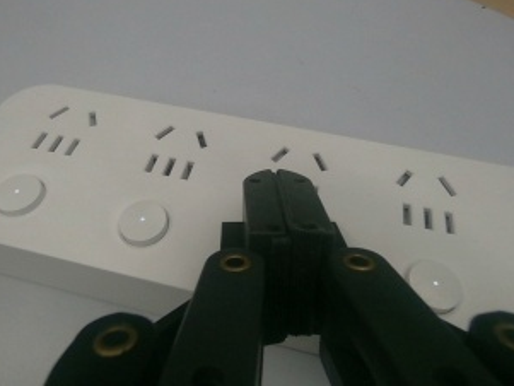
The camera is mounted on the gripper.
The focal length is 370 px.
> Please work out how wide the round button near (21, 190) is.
0.014 m
